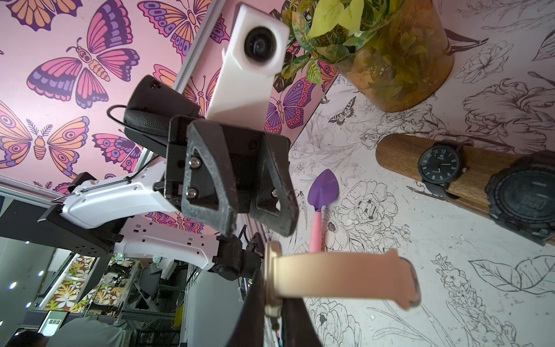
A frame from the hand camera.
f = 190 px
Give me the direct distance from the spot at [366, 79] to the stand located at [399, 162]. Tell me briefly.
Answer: About 0.16 m.
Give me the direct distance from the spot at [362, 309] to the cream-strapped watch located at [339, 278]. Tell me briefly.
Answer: About 0.31 m.
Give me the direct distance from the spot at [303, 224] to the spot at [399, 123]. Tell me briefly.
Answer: About 0.29 m.
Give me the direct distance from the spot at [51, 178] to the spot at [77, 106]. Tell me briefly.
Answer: About 0.24 m.
